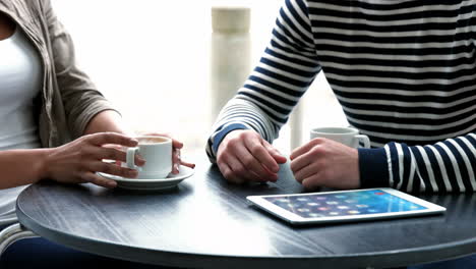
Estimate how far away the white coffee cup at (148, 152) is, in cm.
176.1
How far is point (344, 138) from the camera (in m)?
1.84
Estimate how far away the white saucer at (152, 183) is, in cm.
176.3
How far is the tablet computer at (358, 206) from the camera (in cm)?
164.6
